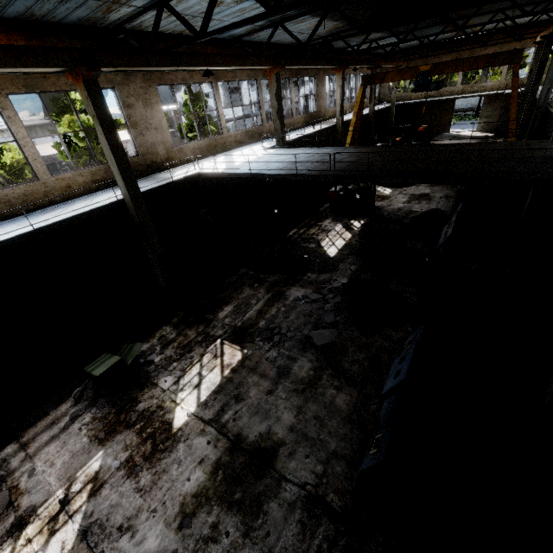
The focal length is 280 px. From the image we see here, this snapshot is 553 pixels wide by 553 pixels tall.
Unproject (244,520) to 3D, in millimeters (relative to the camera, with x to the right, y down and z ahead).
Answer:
(-595, 4480, 5074)

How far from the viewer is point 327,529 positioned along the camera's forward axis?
4832mm

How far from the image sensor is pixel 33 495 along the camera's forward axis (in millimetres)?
5867

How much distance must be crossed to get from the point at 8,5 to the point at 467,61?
22.2 m

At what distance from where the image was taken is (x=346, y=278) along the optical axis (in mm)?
11117

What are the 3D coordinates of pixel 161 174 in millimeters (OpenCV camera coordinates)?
(-5450, -4796, 13062)

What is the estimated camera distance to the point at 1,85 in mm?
8711

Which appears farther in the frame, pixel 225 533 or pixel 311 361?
pixel 311 361

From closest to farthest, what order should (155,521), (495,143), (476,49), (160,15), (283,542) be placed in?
(283,542) < (155,521) < (160,15) < (495,143) < (476,49)

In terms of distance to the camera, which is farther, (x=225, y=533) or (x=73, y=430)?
(x=73, y=430)

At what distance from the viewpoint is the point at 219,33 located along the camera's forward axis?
8.47 meters

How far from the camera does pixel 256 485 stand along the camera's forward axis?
5.52 meters

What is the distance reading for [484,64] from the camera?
16719 millimetres

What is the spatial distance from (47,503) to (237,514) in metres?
4.05

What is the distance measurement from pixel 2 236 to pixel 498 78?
6058cm

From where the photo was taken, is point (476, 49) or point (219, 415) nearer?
point (219, 415)

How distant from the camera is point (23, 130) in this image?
30.7 feet

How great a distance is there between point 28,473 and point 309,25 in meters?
22.0

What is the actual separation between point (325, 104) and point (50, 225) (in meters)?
25.1

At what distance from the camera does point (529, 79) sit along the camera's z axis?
86.0 ft

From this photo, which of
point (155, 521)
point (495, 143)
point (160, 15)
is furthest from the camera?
point (495, 143)

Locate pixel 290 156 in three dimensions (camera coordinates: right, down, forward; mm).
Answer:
(661, -5552, 12828)

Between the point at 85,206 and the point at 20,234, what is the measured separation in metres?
2.32
